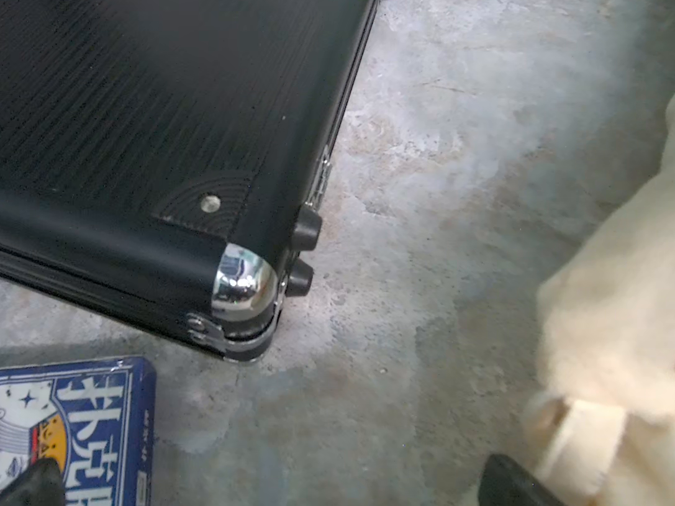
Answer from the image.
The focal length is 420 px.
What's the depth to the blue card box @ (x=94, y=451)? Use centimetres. About 12.4 cm
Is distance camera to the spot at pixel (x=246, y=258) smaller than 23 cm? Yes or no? Yes
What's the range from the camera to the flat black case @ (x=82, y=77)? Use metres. About 0.144 m
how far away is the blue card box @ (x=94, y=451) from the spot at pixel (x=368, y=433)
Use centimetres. About 9.1 cm
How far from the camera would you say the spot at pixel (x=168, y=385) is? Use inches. About 6.0 in
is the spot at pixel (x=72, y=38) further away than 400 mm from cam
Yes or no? No
